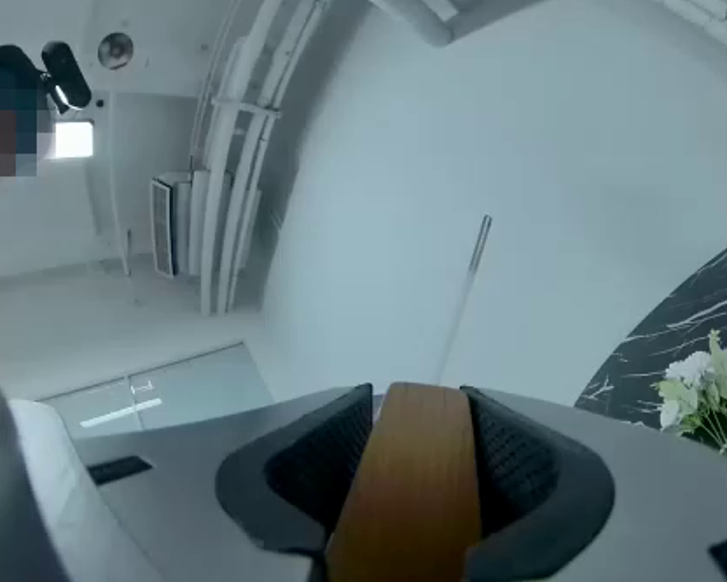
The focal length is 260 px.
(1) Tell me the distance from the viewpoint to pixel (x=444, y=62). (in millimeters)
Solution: About 846 mm
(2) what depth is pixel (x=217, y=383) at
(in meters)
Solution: About 2.319 m
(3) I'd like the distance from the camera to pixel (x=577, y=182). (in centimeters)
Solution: About 62.6 cm
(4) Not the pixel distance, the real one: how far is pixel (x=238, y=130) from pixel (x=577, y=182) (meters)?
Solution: About 1.864 m
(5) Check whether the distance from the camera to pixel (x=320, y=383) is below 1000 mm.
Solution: No
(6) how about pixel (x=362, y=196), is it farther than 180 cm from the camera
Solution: No
